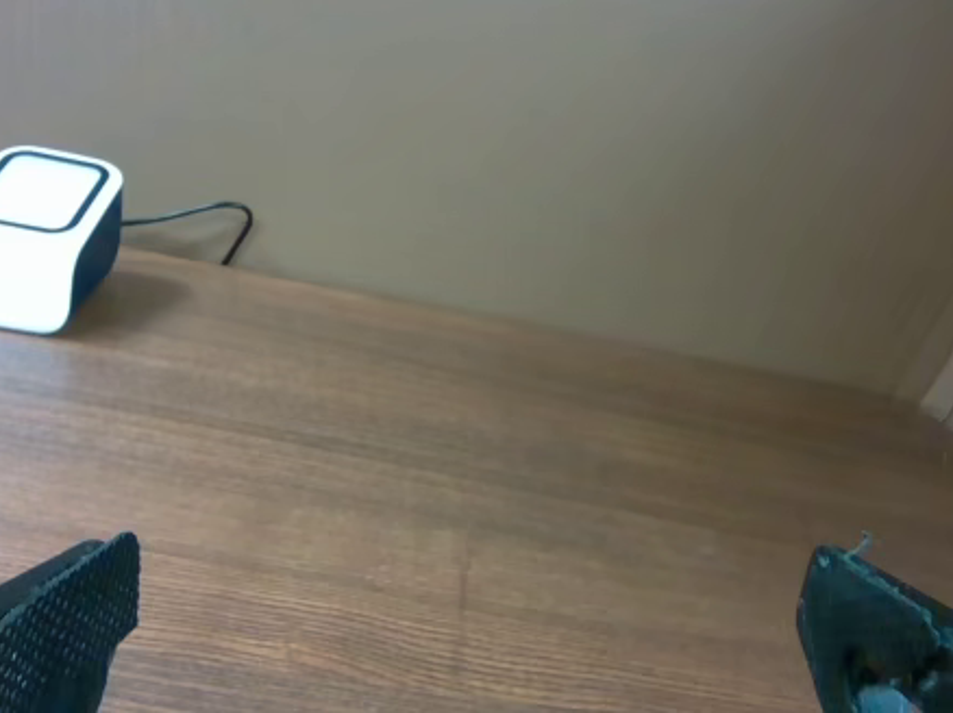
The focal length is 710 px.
Measured from the camera, the white barcode scanner at <20, 248> is 44.0 cm away.
To line the gripper up with the white barcode scanner at <20, 248>, it needs to move 27.9 cm to the left.
